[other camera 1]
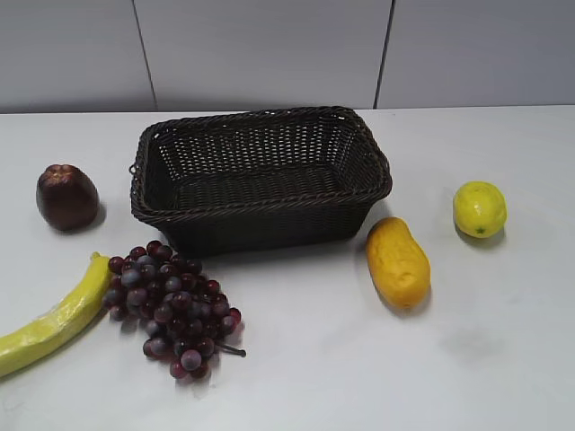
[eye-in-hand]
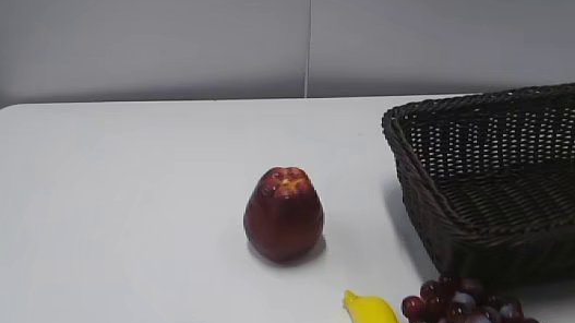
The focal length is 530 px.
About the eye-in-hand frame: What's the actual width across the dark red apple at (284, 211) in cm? Approximately 7.3 centimeters
